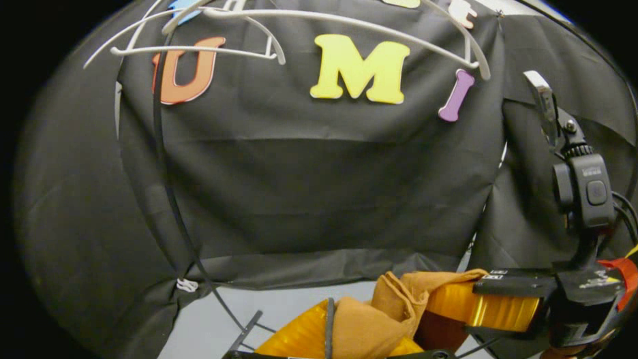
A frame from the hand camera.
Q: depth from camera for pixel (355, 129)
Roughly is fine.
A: ~63 cm
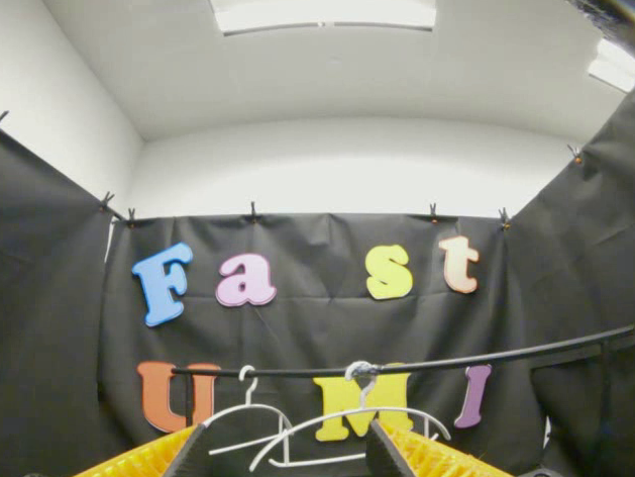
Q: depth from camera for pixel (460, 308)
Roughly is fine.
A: ~94 cm
